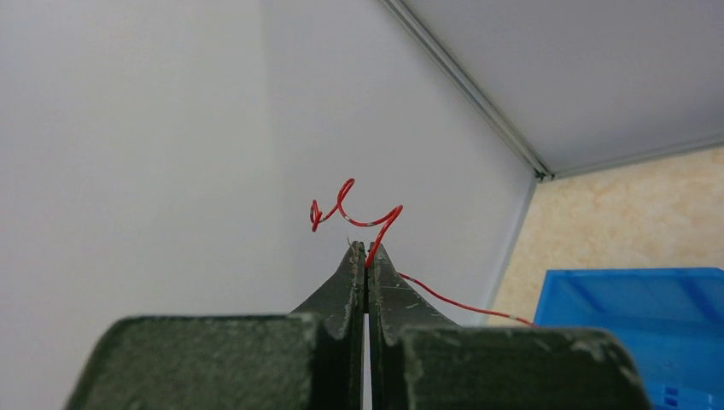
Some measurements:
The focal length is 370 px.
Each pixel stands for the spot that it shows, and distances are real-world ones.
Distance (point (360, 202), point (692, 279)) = 18.6 inches.
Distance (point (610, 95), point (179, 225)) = 31.1 inches.
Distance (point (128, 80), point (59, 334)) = 13.1 inches.
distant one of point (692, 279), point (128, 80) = Point (128, 80).
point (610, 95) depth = 27.7 inches.
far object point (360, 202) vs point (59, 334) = Point (360, 202).
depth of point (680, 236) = 22.3 inches.
